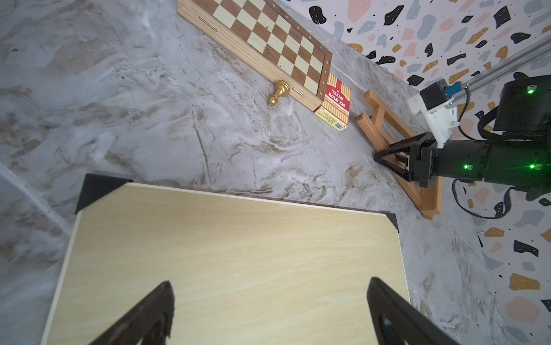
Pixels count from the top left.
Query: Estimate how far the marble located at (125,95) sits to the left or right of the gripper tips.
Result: left by 155mm
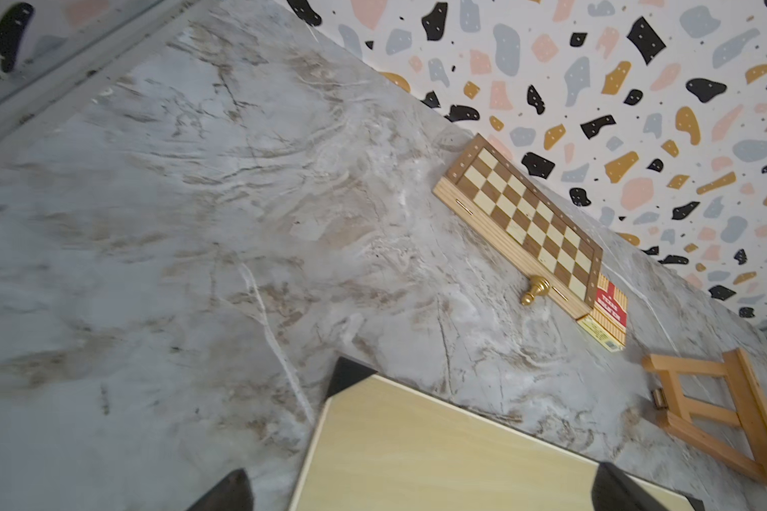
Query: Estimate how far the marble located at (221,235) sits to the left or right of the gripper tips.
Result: left by 161mm
